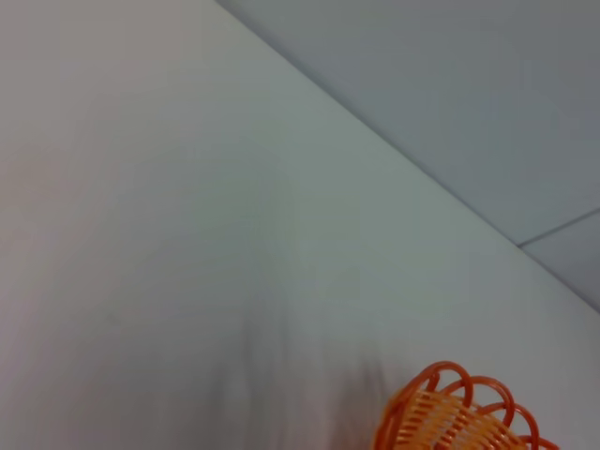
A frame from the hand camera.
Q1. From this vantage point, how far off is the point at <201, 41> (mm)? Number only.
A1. 309

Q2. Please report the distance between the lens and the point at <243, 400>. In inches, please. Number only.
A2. 8.3

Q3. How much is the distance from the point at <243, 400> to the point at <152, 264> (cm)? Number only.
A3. 6.0

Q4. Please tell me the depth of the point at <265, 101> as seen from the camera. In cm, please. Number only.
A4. 32.9

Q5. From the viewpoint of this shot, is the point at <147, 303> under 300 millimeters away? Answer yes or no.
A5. Yes.

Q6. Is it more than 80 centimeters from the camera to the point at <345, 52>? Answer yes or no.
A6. No.

